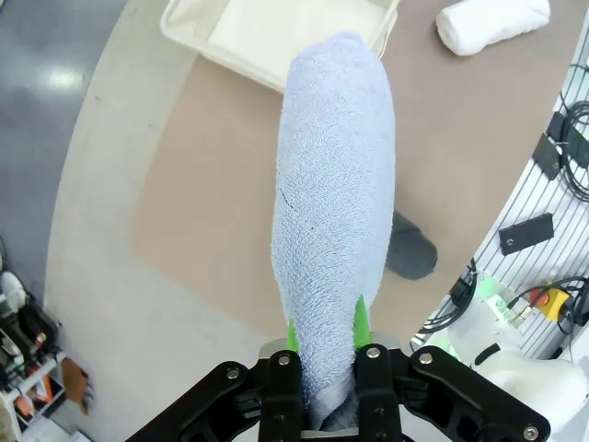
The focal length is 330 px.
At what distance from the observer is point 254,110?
532 millimetres

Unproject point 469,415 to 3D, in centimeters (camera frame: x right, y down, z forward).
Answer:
(5.2, 5.7, 7.7)

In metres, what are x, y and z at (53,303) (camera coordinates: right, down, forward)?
(-1.733, 0.576, 1.944)

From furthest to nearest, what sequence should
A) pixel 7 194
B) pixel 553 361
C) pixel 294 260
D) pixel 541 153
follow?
pixel 7 194, pixel 541 153, pixel 553 361, pixel 294 260

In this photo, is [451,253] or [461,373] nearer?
[461,373]

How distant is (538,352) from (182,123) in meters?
1.033

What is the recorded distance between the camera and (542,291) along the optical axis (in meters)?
0.616

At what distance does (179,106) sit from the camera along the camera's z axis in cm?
54.9

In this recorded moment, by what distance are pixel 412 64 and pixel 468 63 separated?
100 millimetres

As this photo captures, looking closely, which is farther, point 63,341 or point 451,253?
point 63,341

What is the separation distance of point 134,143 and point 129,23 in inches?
25.53

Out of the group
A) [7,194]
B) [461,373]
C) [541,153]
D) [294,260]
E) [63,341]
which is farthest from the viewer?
[63,341]

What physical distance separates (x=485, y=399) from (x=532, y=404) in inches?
18.74

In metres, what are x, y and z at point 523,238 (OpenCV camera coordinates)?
(0.521, 0.034, 0.628)

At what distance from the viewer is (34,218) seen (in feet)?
5.890

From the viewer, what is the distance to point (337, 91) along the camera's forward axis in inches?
5.99

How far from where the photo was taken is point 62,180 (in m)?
1.662

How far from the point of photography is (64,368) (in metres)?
2.097

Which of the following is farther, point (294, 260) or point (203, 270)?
point (203, 270)

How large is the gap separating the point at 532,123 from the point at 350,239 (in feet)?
1.769

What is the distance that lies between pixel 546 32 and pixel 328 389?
26.55 inches

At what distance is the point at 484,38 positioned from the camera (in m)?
0.379

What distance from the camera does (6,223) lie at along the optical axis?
1.878 metres
